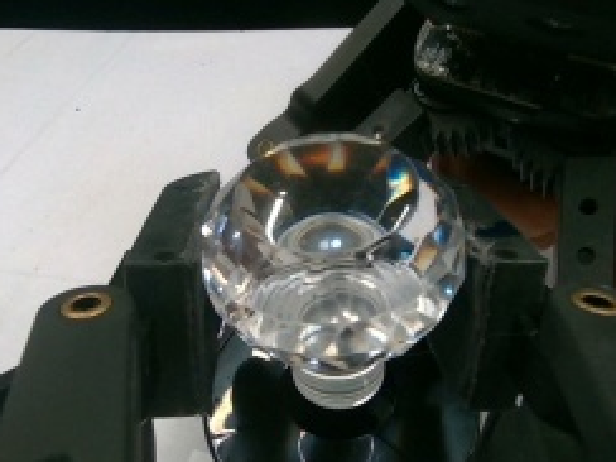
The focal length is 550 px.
Depth reading at the point at (397, 407)? Reply in plain English.
Answer:
It's 104mm away.
How far away does the point at (248, 61) sit from the point where this was shot? Reply in plain English.
Answer:
It's roughly 414mm from the lens.
Is the distance from the camera to the point at (546, 299) smaller than the distance from the camera to the point at (236, 46)? True or false?
Answer:
true
